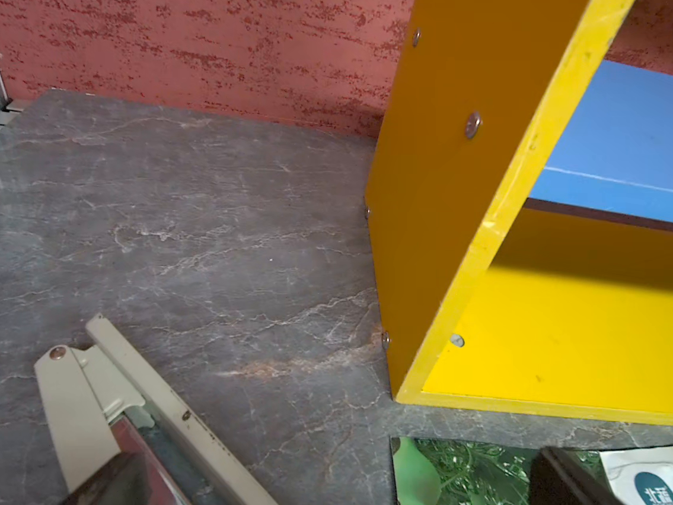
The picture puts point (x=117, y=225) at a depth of 28 cm.
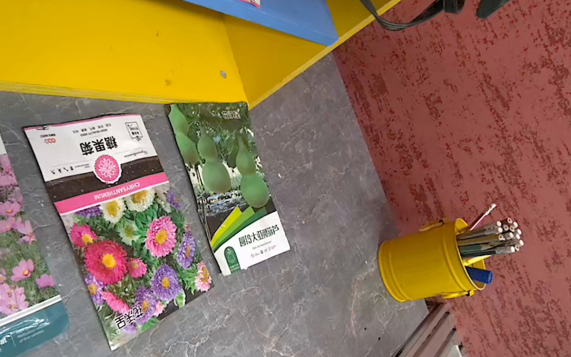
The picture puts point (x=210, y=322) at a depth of 35 cm.
